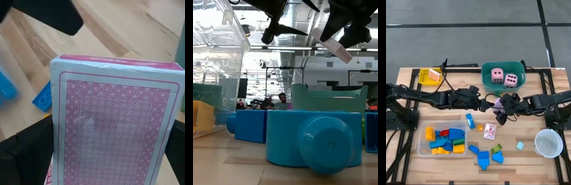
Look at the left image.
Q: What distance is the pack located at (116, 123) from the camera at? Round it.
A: 9 centimetres
